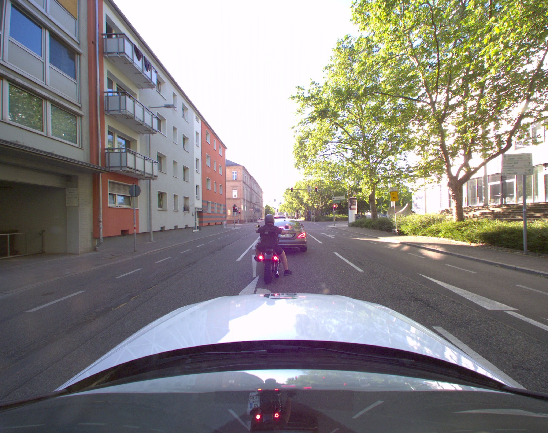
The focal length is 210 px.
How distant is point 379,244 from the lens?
11.1 metres

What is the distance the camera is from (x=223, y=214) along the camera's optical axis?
1183 inches

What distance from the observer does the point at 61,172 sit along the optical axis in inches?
325

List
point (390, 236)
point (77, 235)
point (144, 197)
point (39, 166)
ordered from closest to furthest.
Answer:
1. point (39, 166)
2. point (77, 235)
3. point (144, 197)
4. point (390, 236)

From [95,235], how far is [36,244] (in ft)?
7.57

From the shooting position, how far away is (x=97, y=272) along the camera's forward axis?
6.36m

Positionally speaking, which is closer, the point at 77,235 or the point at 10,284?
the point at 10,284

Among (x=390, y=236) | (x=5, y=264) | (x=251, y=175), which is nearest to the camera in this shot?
(x=5, y=264)

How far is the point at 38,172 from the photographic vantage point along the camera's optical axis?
787cm

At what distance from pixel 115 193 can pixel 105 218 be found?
5.44 ft

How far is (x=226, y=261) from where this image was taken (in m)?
7.35

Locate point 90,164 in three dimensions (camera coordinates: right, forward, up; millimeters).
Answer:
(-7701, 8438, 2054)

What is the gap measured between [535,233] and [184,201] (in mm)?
21221

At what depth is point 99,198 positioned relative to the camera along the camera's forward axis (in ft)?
31.3

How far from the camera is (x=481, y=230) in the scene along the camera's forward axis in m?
9.12

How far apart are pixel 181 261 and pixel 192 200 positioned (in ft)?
44.0

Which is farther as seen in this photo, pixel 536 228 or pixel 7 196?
pixel 7 196

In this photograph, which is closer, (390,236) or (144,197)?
(144,197)

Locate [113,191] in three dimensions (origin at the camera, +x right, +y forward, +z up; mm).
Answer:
(-8690, 10863, 1237)

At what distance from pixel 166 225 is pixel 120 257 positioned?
268 inches

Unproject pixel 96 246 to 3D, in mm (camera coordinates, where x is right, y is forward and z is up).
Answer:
(-8478, 9559, -1426)

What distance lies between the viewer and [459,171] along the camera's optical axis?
35.4ft

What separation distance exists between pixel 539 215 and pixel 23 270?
24710mm
